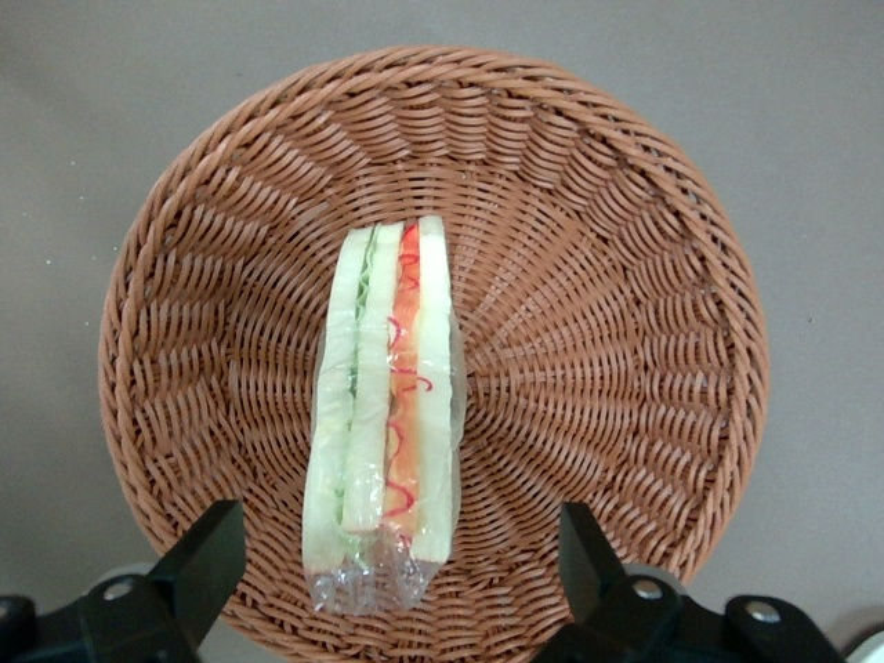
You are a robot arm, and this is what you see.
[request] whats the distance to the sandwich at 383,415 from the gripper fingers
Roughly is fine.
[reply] 4 centimetres.
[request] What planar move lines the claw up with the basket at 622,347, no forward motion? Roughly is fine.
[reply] 10 centimetres right, then 3 centimetres up.
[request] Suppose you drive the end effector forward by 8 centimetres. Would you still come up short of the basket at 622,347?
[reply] Yes.
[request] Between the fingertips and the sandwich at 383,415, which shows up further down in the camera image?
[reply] The fingertips.
